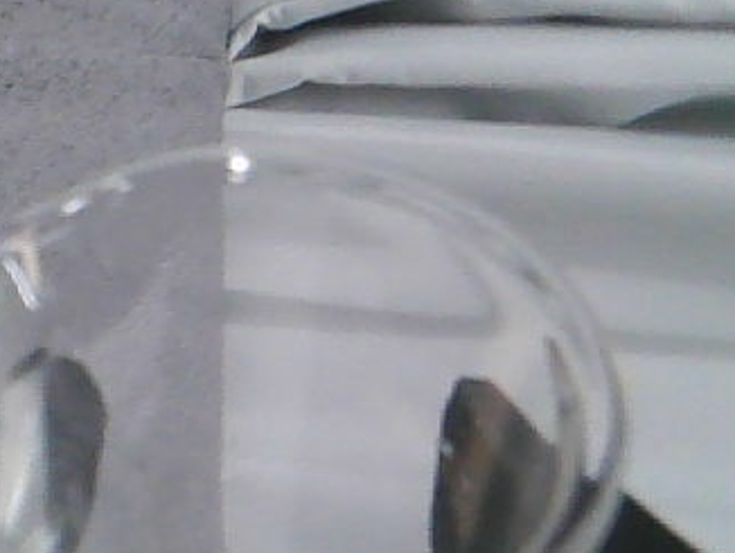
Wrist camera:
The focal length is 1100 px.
In the comparison between pixel 75,138 and pixel 359,197, the closer to the camera is pixel 359,197.
The camera is separated from pixel 704,179 by 0.548 m.
Relative to the camera, pixel 668,179 sits at a depth of 0.552 m.
Between pixel 700,508 and pixel 420,222, the greater distance from the camera belongs to pixel 700,508.
Seen from the camera, pixel 296,479 lies at a depth of 0.109 m.
